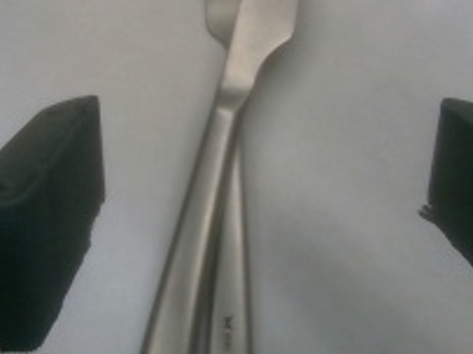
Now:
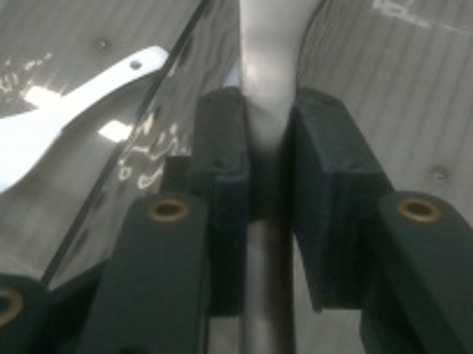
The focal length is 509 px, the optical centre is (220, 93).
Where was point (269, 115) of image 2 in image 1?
moved
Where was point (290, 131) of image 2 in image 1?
on the gripper
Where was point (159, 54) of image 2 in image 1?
out of view
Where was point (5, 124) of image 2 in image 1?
out of view
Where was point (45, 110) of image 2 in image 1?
out of view
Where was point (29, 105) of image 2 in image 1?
out of view
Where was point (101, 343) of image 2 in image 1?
on the gripper
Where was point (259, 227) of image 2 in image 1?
moved
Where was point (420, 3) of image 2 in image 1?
out of view
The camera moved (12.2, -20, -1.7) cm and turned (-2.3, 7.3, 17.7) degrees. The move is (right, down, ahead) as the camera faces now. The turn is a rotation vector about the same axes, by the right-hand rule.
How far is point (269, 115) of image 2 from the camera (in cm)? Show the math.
In image 1: it moved, so can't triangulate
Depth: about 8.5 cm
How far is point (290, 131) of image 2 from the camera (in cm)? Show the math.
In image 1: it moves with the camera, so can't triangulate
Depth: about 8.7 cm
